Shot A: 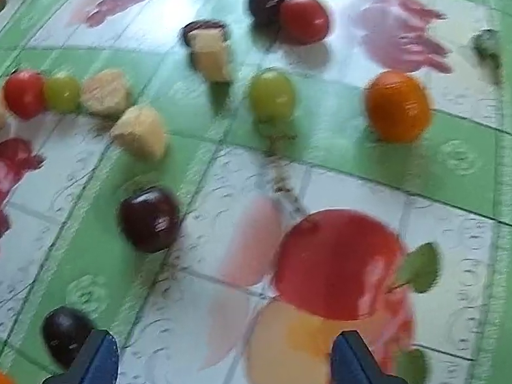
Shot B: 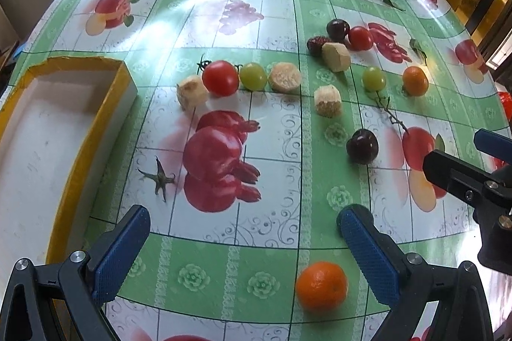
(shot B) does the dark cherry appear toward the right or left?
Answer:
Right
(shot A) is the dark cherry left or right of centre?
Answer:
Left
